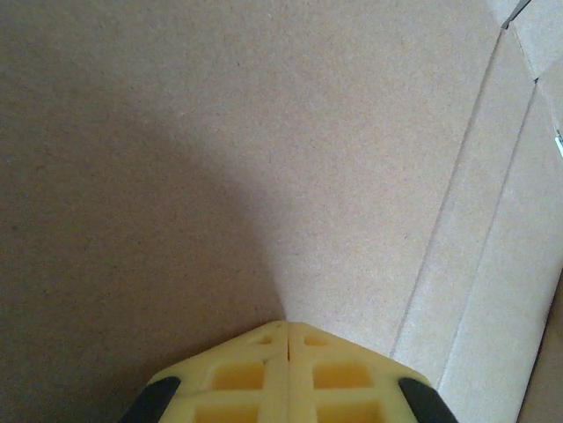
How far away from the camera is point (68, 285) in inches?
2.37

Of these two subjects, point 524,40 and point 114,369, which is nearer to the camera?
point 114,369

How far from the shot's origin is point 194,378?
64 mm

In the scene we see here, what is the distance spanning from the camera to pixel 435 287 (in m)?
0.14

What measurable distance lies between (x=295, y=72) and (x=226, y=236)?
0.04m

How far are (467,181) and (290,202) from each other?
0.311 feet

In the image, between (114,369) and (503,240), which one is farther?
(503,240)

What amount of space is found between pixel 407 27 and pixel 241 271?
0.306 ft

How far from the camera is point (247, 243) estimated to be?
0.273 feet

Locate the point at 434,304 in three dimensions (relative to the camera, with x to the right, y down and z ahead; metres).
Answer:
(0.064, 0.038, 0.143)

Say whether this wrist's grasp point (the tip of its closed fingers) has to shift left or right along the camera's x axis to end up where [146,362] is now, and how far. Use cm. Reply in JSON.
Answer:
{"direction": "left", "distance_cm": 2.9}

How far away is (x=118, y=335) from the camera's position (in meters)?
0.07

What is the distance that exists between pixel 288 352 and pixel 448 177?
0.323 ft

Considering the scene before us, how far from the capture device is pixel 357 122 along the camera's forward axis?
10.0 cm

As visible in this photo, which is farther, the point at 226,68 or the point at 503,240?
the point at 503,240

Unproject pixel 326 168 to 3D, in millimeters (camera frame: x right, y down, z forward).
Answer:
(13, -12, 95)

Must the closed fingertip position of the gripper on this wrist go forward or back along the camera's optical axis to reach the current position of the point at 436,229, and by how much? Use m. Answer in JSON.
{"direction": "forward", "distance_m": 0.042}

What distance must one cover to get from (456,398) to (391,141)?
13.9 centimetres

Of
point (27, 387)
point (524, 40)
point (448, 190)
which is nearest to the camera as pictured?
point (27, 387)

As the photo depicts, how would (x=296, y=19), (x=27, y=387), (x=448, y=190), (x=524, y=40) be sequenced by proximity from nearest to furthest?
1. (x=27, y=387)
2. (x=296, y=19)
3. (x=448, y=190)
4. (x=524, y=40)

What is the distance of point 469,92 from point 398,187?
0.06 m

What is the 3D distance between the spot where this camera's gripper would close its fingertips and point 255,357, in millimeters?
23

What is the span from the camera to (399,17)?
0.355 ft

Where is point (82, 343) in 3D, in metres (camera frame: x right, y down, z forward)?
(-0.036, 0.024, 0.063)

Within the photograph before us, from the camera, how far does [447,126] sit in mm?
130

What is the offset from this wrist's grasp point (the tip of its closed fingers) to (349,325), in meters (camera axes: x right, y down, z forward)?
(0.021, 0.002, 0.018)

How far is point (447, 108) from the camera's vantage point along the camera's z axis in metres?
0.13
